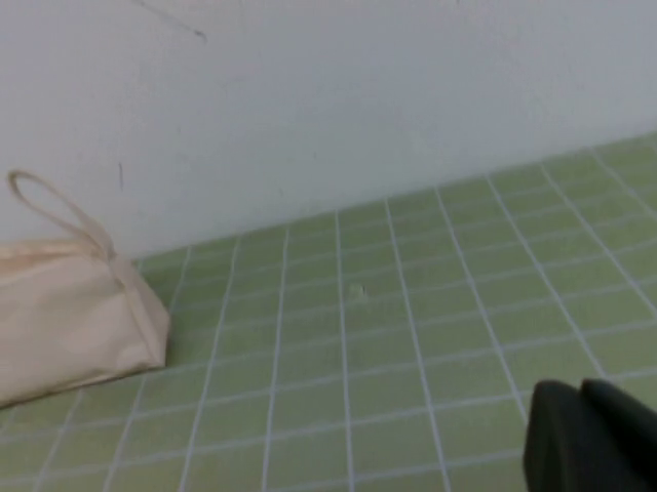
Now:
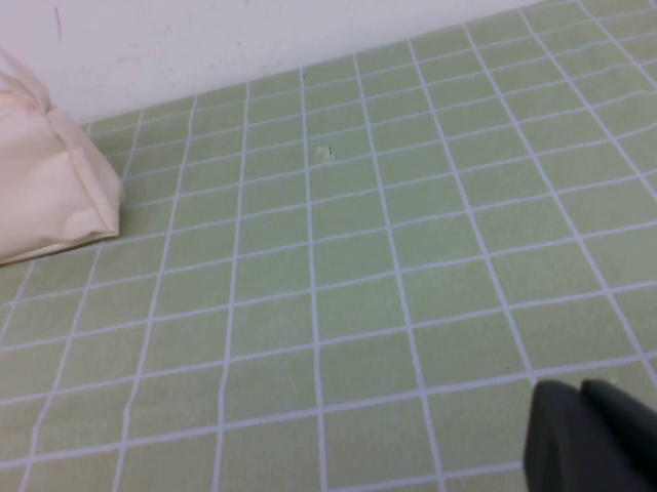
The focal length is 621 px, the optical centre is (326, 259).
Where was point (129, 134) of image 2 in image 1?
[178, 269]
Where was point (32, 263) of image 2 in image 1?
[80, 392]
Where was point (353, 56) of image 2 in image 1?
[385, 201]
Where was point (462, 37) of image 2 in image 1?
[486, 186]
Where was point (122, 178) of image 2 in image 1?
[170, 311]
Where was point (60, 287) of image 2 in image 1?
[105, 415]
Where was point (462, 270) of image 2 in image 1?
[493, 408]
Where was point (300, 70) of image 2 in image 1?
[335, 212]
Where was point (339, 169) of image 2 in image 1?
[372, 306]
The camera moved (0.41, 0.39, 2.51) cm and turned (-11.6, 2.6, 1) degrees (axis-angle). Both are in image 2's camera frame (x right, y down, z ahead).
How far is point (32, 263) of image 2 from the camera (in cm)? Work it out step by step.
Match in image 1: (80, 392)
Lens distortion: small
With the camera's turn undone = (80, 392) rotated by (11.6, -2.6, -1) degrees = (54, 270)
Disparity in x = 54 - 32 = 22 px
Pixels from centre = 54 - 326 = -272 px
Depth = (focal length × move right - pixels from centre × move ahead) / disparity = (621 × 0.41 - (-272) × 2.51) / 22 = (254.61 - (-682.72)) / 22 = 937.33 / 22 = 42.6 cm
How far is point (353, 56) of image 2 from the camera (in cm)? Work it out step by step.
Match in image 1: (385, 201)
Lens distortion: small
With the camera's turn undone = (385, 201) rotated by (11.6, -2.6, -1) degrees = (356, 69)
Disparity in y = 69 - 56 = 13 px
Pixels from centre = 69 - 259 = -190 px
Depth = (focal length × move down - pixels from centre × move ahead) / disparity = (621 × 0.39 - (-190) × 2.51) / 13 = (242.19 - (-476.9)) / 13 = 719.09 / 13 = 55.3 cm
